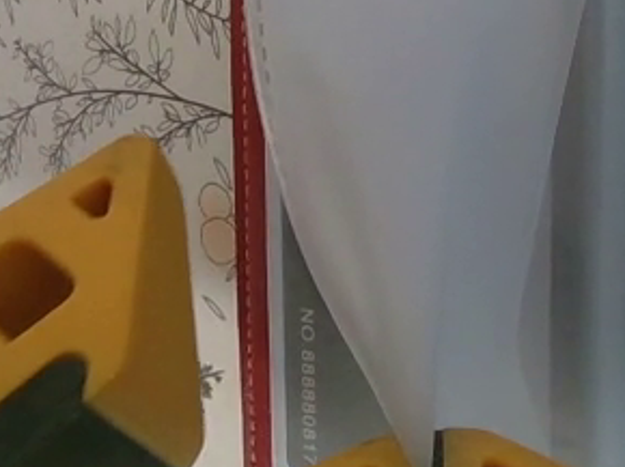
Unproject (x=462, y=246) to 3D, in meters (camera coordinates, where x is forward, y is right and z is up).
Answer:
(0.112, 0.020, -0.002)

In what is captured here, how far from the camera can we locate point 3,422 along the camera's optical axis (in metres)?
0.083

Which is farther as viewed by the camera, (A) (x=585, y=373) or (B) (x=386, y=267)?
(A) (x=585, y=373)

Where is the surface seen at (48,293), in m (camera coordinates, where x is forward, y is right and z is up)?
(0.104, -0.030, -0.007)

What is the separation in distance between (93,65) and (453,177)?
0.106m

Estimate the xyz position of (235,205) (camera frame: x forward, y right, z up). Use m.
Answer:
(0.167, -0.014, 0.006)

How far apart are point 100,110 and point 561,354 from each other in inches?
4.45

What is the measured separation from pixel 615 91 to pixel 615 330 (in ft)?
0.110

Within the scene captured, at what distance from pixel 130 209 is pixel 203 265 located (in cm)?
7.4

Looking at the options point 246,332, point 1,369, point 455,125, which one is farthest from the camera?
point 246,332

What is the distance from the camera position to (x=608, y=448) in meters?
0.122

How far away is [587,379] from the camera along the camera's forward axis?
0.404ft

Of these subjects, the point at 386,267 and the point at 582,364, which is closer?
the point at 386,267

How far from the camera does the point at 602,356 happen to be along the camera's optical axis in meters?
0.120

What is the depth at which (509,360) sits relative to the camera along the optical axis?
4.79 inches

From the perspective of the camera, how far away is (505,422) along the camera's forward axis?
0.123 m

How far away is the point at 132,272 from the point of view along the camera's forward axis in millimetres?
96

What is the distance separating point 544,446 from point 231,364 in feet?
0.228

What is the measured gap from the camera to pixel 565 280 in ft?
0.398

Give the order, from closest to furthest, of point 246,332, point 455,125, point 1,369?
point 1,369 < point 455,125 < point 246,332

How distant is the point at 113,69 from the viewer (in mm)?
184

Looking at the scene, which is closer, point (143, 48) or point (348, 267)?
point (348, 267)
